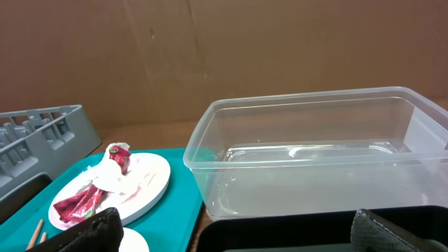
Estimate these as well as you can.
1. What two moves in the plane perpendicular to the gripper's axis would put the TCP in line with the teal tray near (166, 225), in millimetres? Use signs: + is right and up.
(-98, -184)
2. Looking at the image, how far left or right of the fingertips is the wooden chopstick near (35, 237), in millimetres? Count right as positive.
-287
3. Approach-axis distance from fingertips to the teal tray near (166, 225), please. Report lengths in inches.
7
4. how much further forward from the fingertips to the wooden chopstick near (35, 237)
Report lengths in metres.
0.17
